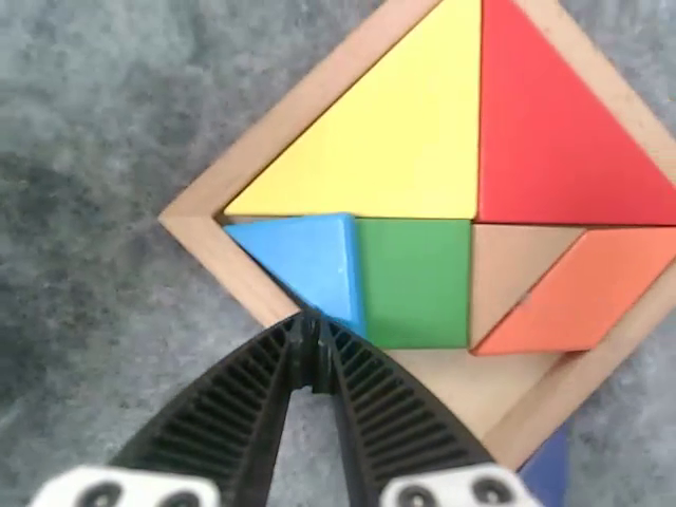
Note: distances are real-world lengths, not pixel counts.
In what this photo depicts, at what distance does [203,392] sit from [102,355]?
56mm

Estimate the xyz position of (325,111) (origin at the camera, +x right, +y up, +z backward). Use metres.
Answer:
(-0.002, 0.038, -0.132)

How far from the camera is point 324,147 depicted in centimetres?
13.1

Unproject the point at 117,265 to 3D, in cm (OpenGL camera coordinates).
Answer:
(-6.0, -0.5, -13.4)

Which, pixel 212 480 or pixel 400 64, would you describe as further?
pixel 400 64

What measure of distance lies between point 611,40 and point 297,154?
10.3 centimetres

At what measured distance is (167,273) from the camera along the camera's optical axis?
13.6 cm

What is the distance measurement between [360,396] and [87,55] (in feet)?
0.380

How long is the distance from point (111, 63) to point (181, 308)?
70mm

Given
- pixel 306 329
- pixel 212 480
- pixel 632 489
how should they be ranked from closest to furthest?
1. pixel 212 480
2. pixel 306 329
3. pixel 632 489

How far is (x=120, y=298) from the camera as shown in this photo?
0.443ft

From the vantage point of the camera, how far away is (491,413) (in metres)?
0.142

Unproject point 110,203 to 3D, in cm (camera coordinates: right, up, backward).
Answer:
(-6.2, 1.2, -13.4)

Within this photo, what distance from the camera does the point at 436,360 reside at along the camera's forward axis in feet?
0.463

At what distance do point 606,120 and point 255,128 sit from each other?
3.93 inches

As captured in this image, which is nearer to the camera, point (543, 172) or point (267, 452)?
point (267, 452)

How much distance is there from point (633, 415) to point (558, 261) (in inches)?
2.27

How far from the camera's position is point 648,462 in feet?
0.494

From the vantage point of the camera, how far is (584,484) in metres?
0.149

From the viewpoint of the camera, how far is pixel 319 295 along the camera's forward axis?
0.130 m

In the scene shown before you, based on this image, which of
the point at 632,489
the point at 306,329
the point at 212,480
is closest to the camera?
the point at 212,480

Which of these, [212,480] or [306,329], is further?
[306,329]

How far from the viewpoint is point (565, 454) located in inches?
5.60
